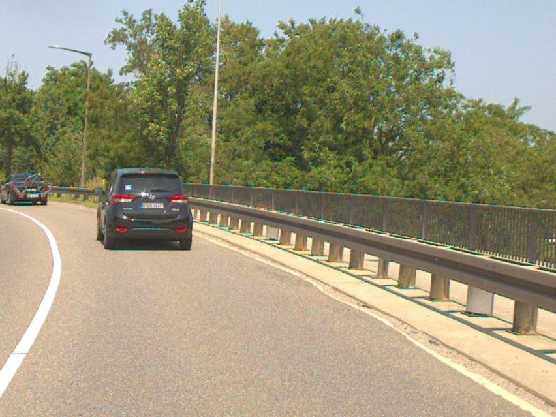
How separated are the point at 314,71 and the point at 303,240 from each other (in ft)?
75.0

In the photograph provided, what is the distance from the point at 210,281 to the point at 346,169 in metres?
26.8

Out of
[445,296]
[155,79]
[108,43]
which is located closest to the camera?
[445,296]

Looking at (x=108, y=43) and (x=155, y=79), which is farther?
(x=108, y=43)

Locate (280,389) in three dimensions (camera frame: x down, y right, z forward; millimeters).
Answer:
(1227, 12, 7580)

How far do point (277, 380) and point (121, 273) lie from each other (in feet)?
28.4

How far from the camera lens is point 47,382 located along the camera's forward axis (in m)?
7.65

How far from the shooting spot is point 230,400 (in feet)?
23.8

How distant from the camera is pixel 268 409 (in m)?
6.93

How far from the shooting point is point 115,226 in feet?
66.1

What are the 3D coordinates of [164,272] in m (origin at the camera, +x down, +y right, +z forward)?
(0.95, -1.77, 16.32)

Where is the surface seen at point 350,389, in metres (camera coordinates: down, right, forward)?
(1.25, 0.52, 7.71)

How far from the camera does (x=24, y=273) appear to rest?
15897 mm

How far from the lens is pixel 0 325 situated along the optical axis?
10.4 metres

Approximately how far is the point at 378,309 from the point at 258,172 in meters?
28.7

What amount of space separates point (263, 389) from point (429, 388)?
4.04 ft

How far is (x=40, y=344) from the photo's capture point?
934cm

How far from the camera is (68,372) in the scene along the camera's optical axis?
26.5 feet

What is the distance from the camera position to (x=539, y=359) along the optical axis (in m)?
8.70

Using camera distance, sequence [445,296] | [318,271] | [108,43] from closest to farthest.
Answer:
[445,296], [318,271], [108,43]

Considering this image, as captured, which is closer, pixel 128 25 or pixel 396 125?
pixel 396 125

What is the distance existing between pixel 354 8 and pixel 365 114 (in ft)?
15.0

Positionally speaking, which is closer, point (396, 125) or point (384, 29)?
point (384, 29)
